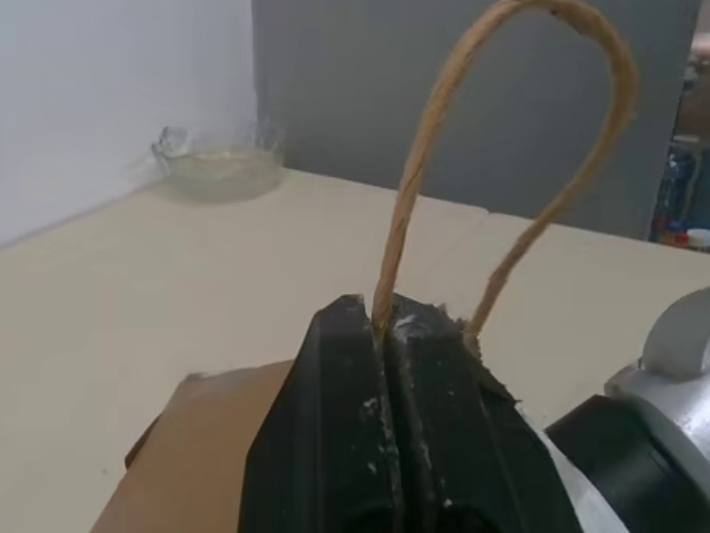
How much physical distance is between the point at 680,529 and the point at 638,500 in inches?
0.59

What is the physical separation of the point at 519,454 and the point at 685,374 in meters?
0.148

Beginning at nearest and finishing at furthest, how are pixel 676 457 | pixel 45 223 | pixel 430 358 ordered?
pixel 430 358
pixel 676 457
pixel 45 223

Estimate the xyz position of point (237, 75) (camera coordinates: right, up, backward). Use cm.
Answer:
(-16.7, 27.3, -87.7)

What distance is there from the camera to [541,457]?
64mm

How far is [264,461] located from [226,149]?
0.809 m

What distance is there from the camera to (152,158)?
0.785 meters

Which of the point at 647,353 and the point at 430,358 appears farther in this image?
the point at 647,353

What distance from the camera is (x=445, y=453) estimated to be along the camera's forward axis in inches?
2.43

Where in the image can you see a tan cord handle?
(623, 75)

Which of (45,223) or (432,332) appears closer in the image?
(432,332)

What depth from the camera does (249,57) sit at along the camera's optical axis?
34.98 inches

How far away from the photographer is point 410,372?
7.1cm

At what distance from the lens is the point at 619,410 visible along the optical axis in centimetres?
19.4

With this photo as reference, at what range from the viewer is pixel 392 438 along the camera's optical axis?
0.064 metres

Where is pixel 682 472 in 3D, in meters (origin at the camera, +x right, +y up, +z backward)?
(0.092, -0.058, -0.180)

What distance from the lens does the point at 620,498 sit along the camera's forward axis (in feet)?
0.583

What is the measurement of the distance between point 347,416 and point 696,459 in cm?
15.1
